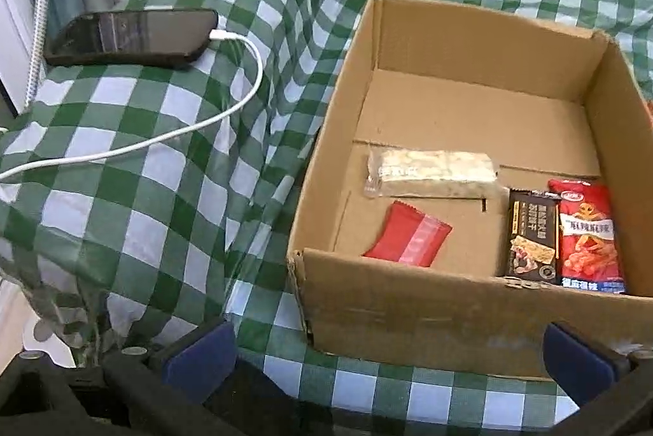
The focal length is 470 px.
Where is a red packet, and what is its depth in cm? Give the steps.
Location: (411, 238)
Endpoints: (383, 227), (434, 256)
Size in the image = sqrt((434 - 383)^2 + (256 - 227)^2) = 59 px
Physical size: about 4.7 cm
Distance = focal length * physical size / size in the image = 470 * 4.7 / 59 = 37.4 cm
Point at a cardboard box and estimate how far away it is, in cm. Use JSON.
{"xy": [545, 97], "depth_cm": 53.1}
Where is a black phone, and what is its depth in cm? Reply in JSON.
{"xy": [128, 37], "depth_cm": 33.6}
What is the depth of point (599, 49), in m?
0.464
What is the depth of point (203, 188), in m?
0.343
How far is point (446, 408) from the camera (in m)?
0.341
